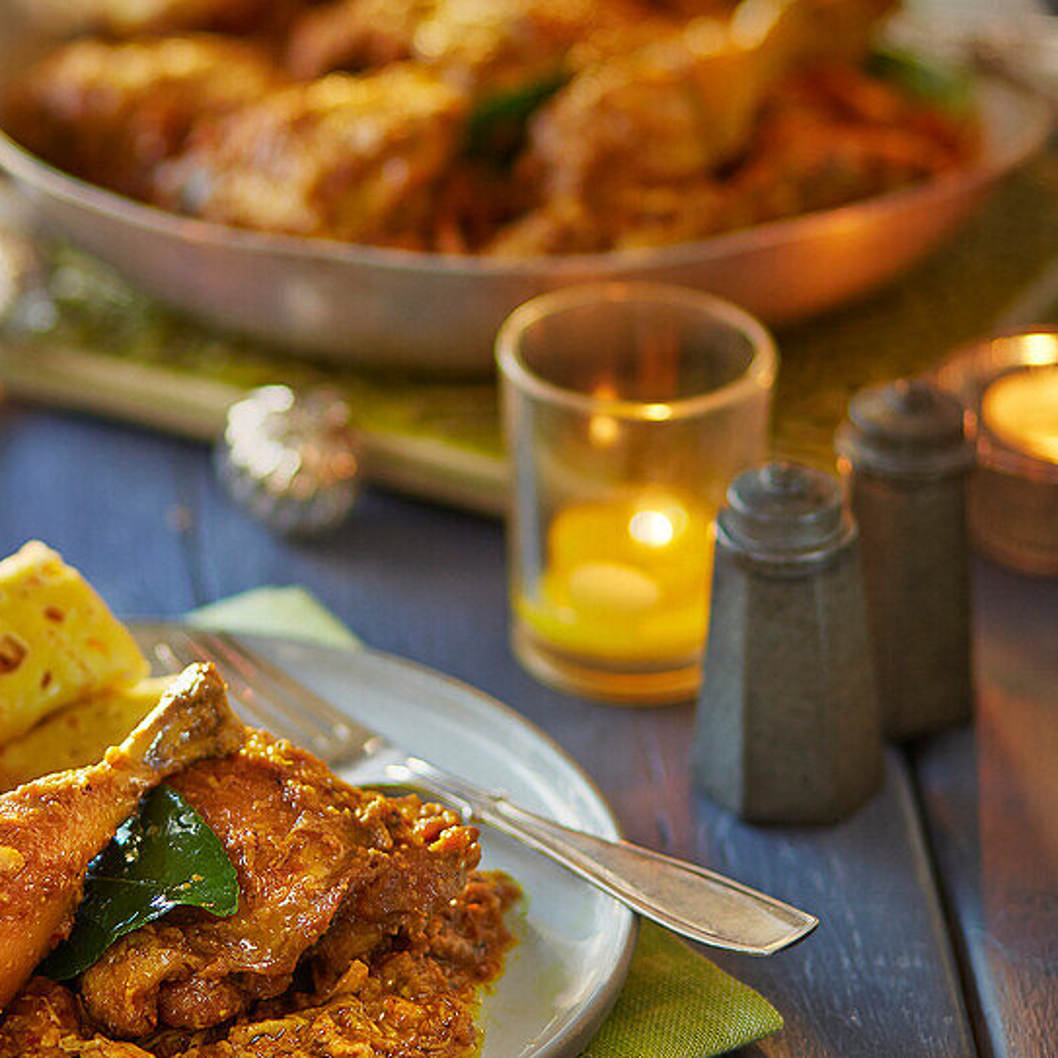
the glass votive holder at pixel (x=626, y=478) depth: 97.8 cm
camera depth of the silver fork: 88.0 cm
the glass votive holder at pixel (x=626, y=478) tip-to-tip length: 10.9 cm
